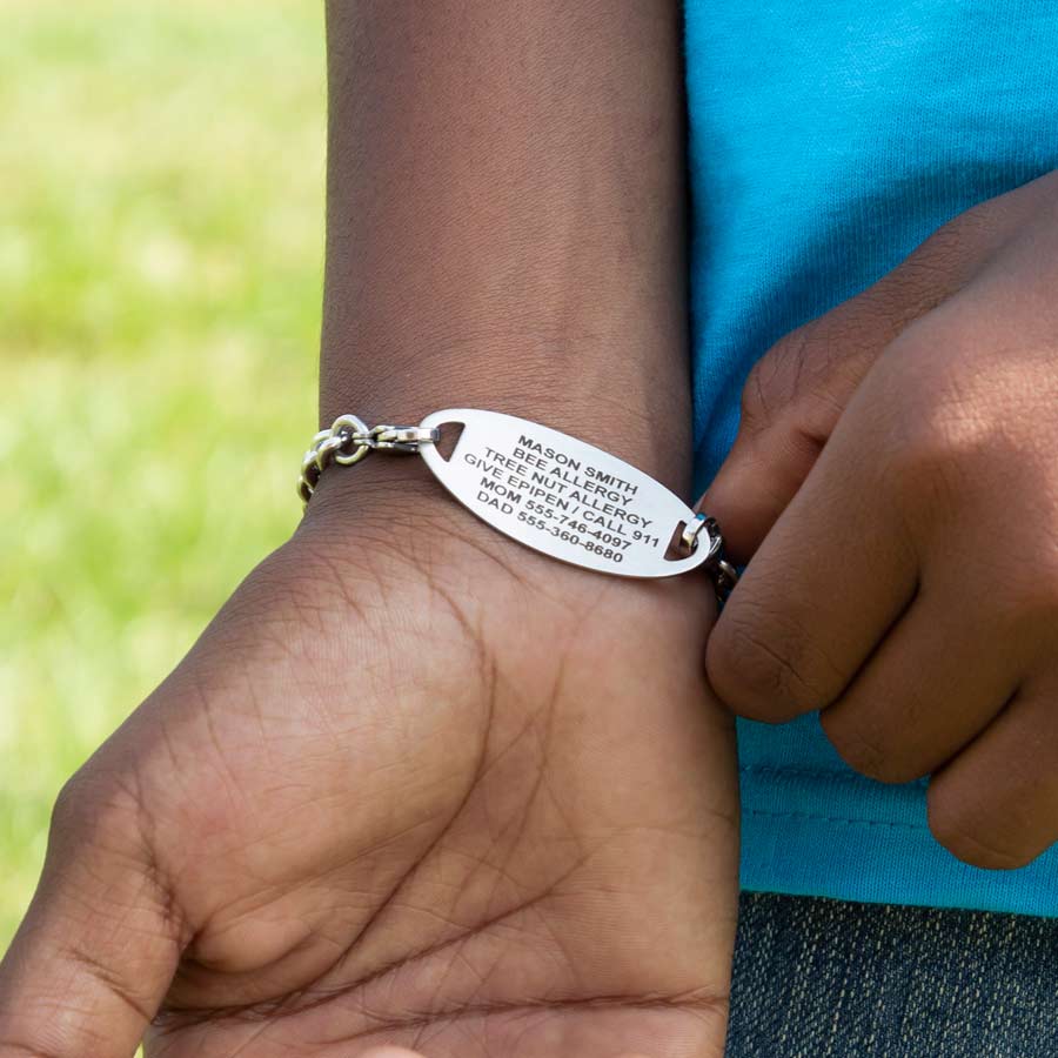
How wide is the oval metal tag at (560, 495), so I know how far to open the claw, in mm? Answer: A grasp on the oval metal tag at (560, 495) requires a jaw opening of about 16 millimeters.
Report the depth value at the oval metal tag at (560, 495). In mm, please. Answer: The scene depth at the oval metal tag at (560, 495) is 324 millimeters.
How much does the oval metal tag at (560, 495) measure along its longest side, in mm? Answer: The actual length of the oval metal tag at (560, 495) is close to 44 millimeters.
